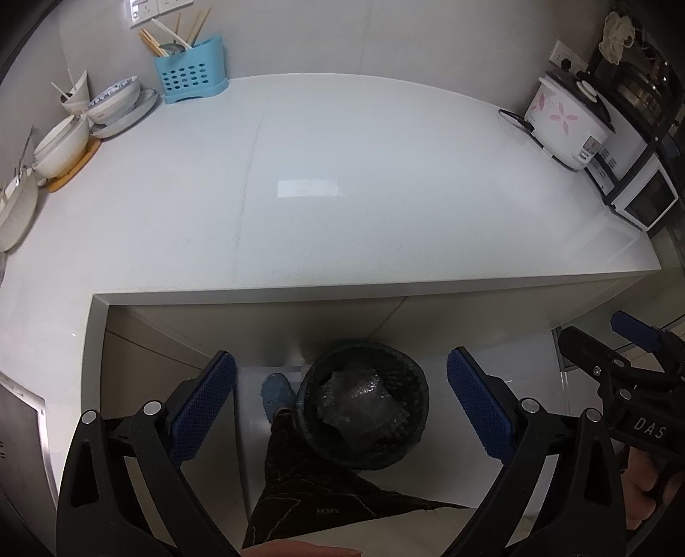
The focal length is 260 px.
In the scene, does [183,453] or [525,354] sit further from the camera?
[525,354]

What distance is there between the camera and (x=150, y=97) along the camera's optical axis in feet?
1.20

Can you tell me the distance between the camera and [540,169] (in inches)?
16.41

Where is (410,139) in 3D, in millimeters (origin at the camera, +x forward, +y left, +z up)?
(374, -114, 232)

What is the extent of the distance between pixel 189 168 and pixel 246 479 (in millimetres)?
1046

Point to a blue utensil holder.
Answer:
(191,77)

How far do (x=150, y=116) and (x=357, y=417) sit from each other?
88.3cm

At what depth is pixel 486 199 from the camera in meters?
0.33

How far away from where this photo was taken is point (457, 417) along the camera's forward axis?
951 mm

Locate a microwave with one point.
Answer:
(642, 202)

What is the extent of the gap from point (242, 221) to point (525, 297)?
47.9 centimetres

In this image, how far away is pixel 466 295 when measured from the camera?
1.216 feet

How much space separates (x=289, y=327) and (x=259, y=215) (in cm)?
22.0

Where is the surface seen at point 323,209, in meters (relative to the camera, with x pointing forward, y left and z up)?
(0.290, 0.019, 0.082)

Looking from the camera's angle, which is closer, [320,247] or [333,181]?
[320,247]

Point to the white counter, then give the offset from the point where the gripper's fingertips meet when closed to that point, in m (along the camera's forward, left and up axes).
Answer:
(343,193), offset (0.173, -0.004, 0.141)

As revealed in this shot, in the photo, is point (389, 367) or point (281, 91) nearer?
point (281, 91)

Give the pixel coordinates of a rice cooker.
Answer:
(565,124)

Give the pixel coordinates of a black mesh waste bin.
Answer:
[411,433]

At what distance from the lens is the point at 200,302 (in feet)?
0.84

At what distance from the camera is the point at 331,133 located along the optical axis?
360mm

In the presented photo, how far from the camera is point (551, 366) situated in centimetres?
108.3
